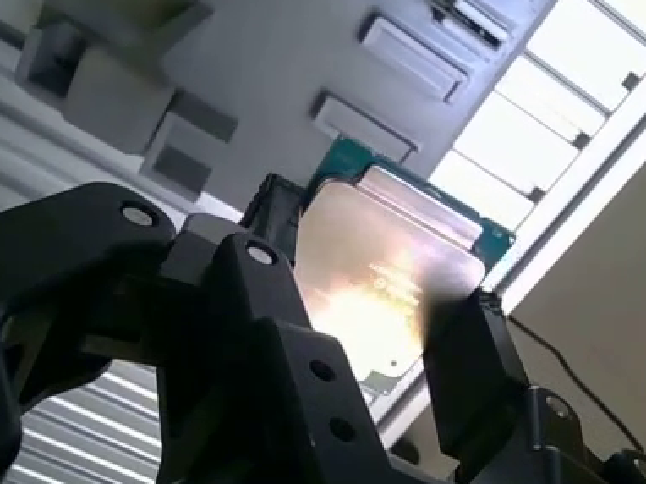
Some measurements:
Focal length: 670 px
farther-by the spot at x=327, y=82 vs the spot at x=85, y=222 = 26.1 cm
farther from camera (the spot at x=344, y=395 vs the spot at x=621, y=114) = the spot at x=621, y=114
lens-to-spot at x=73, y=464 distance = 50.2 cm
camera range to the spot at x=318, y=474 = 6.8 cm
